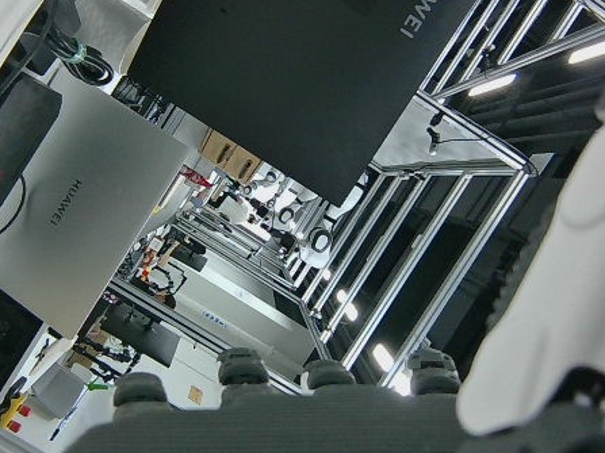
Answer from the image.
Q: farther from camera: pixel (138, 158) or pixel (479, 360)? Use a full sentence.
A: Checking pixel (138, 158) against pixel (479, 360), the farther from the camera turns out to be pixel (138, 158).
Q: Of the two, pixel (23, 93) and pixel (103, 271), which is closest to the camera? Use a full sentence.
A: Between pixel (23, 93) and pixel (103, 271), the one that comes first in depth is pixel (23, 93).
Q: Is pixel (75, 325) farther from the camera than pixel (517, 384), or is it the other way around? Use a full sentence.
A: Comparing pixel (75, 325) with pixel (517, 384), the object at greater depth is pixel (75, 325).
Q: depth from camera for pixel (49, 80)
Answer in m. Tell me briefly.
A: The picture puts pixel (49, 80) at a depth of 0.833 metres.
